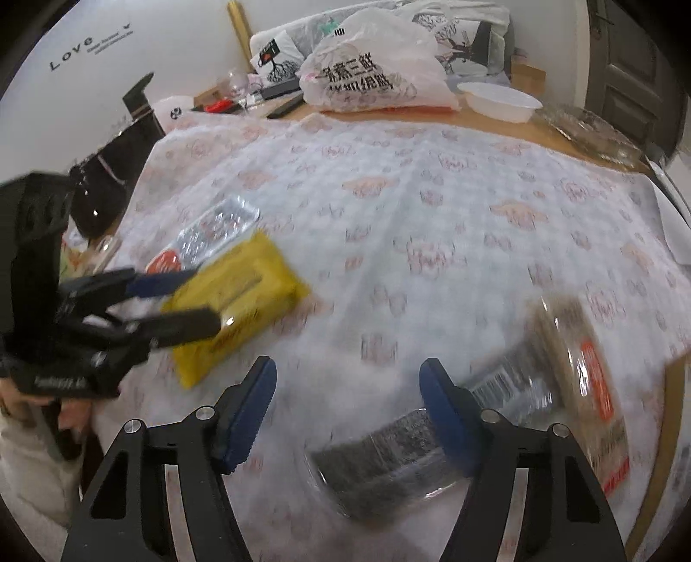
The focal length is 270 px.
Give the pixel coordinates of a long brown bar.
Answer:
(583, 389)

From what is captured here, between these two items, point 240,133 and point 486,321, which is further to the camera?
point 240,133

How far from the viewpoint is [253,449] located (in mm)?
116

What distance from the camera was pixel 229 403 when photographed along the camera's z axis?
0.253 ft

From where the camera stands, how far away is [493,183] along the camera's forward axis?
19.7 centimetres

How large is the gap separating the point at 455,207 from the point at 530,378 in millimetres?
136

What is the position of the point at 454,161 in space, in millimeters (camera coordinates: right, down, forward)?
(109, -132, 224)

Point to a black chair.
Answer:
(112,173)

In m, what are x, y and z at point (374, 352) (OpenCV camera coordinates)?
(0.016, 0.031, 0.137)

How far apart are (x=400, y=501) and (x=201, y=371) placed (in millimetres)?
132

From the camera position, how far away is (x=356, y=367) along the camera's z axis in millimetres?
134

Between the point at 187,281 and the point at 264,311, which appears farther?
the point at 187,281

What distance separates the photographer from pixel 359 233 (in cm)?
18.7

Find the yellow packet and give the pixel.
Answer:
(242, 303)

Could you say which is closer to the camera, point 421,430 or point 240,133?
point 421,430

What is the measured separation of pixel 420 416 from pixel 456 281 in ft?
0.267

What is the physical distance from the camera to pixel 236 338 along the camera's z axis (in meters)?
0.148

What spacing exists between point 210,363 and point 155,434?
90mm

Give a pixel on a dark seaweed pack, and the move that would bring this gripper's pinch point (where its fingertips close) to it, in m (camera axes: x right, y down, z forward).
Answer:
(389, 467), offset (0.020, 0.043, -0.027)

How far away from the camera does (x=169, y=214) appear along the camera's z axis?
0.261m

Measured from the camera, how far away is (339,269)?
0.172 meters
